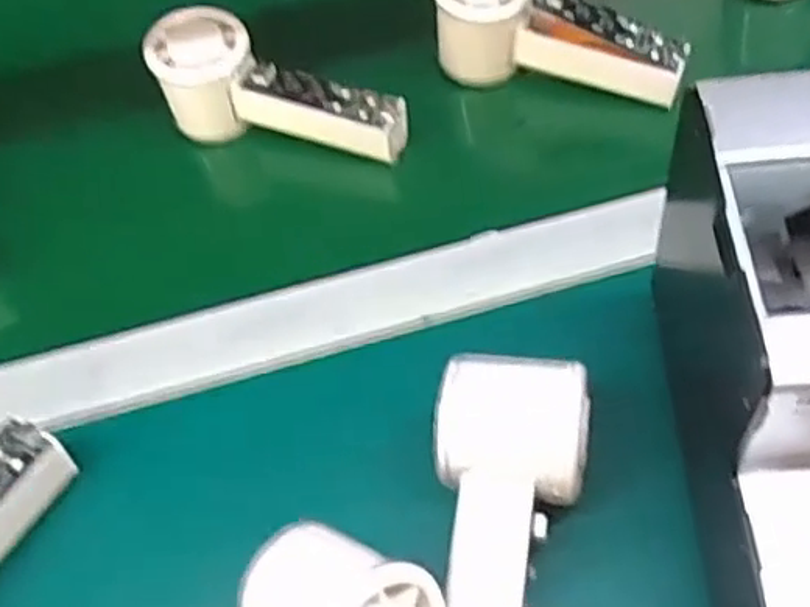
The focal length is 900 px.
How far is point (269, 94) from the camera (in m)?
0.490
